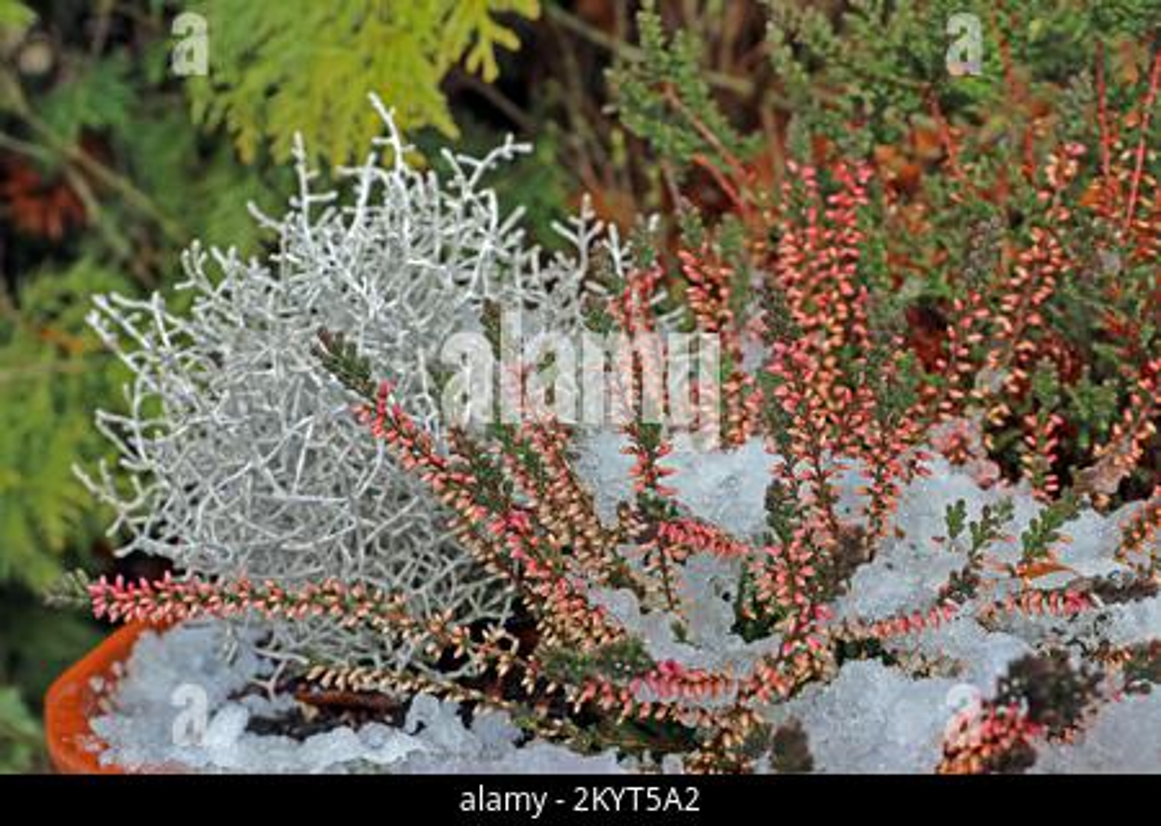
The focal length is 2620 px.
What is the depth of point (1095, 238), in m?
0.847
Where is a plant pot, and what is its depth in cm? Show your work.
Position in the image: (83, 705)
Opposite edges: (60, 773), (122, 625)
Apparent size = √((122 - 60)² + (773 - 625)²) = 160 px
True size ≈ 5.5 cm
Distance from the camera = focal length × true size / apparent size = 2620 × 5.5 / 160 = 90.1 cm
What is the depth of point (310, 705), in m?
0.899
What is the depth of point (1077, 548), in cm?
80.3
